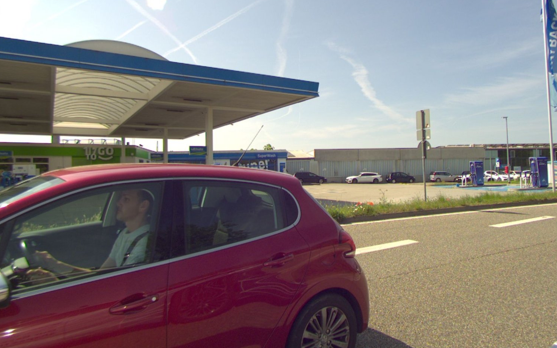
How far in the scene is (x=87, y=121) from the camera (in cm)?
2442

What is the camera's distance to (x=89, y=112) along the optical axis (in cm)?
2685

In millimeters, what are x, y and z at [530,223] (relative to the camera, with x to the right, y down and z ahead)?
(5961, 1129, 8985)

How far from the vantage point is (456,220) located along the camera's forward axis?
31.5 feet

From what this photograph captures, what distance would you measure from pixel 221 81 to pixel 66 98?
9360 millimetres

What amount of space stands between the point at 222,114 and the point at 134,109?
16.9 ft

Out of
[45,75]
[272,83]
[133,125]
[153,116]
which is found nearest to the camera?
[45,75]

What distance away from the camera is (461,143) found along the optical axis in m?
60.4

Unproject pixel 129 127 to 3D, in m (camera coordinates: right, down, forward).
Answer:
(-11.04, -3.33, 27.03)

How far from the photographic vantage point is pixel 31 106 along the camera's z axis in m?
18.9

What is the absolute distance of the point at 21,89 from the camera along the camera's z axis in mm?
15136

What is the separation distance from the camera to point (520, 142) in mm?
54167

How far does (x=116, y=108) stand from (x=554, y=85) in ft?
79.6

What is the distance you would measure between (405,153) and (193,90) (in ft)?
138

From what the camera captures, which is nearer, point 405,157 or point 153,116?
point 153,116

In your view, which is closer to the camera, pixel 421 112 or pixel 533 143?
pixel 421 112

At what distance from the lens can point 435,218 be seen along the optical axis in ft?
32.5

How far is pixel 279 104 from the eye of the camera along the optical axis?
793 inches

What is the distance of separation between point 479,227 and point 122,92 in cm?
1570

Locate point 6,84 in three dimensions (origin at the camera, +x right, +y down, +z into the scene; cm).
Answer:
(-1059, -335, 1400)

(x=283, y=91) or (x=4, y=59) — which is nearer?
(x=4, y=59)

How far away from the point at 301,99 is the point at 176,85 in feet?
20.8

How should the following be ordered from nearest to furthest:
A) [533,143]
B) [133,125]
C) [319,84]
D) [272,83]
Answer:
[272,83], [319,84], [133,125], [533,143]
